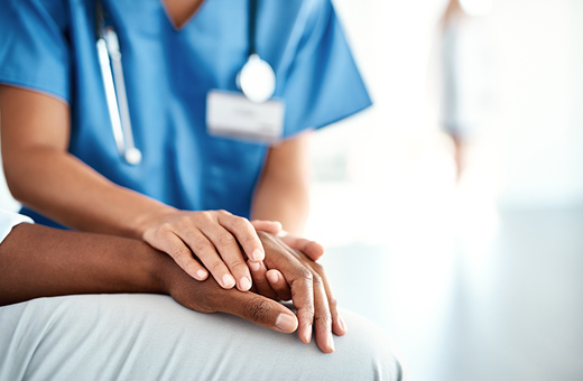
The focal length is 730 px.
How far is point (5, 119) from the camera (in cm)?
66.5
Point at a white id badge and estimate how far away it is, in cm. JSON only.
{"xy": [243, 117], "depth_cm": 74.9}
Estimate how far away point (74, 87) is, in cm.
69.9
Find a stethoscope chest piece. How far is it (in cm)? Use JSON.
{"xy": [257, 80], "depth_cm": 74.0}
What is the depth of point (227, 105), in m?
0.74
